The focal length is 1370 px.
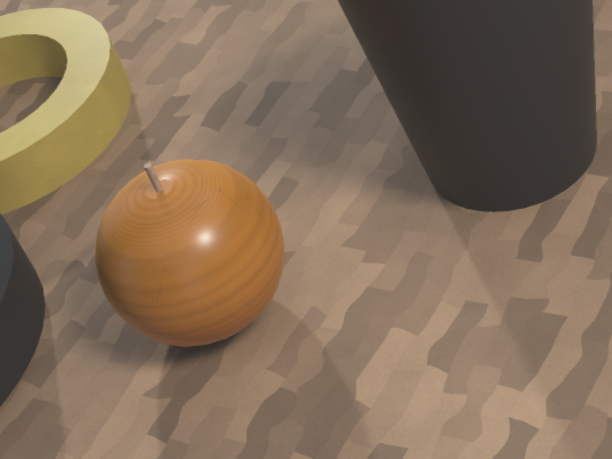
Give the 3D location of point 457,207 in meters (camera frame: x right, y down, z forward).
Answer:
(0.052, -0.008, 0.475)

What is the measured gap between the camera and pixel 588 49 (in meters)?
0.439

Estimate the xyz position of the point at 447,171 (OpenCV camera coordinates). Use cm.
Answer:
(4.7, -1.9, 46.1)

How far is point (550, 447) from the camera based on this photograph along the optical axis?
1.282ft

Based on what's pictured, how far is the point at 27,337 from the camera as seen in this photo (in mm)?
476

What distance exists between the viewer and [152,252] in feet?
1.395

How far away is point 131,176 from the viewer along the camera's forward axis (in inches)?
21.46

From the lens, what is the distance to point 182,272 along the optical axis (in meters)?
0.424

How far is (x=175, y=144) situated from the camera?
0.552 metres

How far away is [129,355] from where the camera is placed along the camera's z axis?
1.542 ft

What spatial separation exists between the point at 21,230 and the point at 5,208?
0.016 m
